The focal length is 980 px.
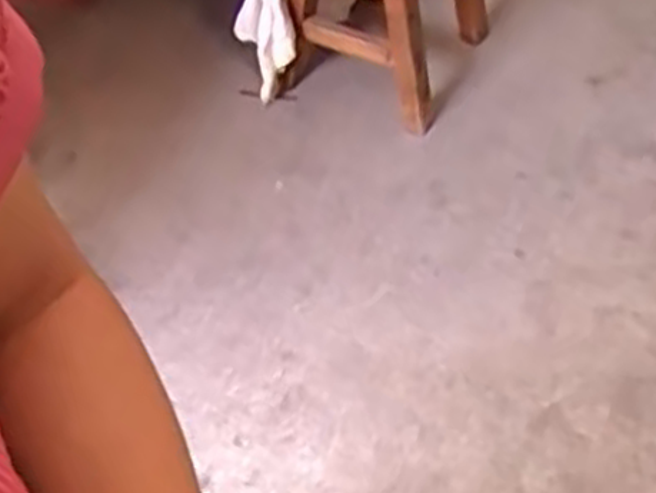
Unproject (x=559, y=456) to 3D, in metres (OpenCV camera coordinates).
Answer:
(0.272, 0.247, 1.122)

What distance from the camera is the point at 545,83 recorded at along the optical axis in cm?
160.9

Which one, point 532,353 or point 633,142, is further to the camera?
point 633,142

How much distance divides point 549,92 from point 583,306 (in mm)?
445

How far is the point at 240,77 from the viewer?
1654mm

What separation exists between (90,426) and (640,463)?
926 mm

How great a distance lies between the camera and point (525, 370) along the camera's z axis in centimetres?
122.9

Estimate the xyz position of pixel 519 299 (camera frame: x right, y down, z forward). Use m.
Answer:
(0.267, 0.074, 1.346)

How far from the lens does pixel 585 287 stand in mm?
1328

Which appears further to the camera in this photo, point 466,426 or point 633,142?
point 633,142

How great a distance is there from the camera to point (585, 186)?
1425 millimetres

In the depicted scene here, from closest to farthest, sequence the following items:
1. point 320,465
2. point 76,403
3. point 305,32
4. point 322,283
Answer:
point 76,403 < point 320,465 < point 322,283 < point 305,32

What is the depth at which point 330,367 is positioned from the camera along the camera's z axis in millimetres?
1252

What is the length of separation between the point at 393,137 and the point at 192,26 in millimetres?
463

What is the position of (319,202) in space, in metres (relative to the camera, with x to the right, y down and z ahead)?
(-0.012, -0.066, 1.462)

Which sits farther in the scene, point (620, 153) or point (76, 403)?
point (620, 153)

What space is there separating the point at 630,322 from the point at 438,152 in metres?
0.425

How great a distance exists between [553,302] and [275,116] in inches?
22.40

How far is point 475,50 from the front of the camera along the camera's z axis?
171.0 centimetres

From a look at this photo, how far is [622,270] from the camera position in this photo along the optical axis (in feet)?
4.379

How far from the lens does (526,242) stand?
4.547 ft

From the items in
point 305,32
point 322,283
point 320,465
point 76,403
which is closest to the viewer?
point 76,403

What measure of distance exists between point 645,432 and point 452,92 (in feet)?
2.365
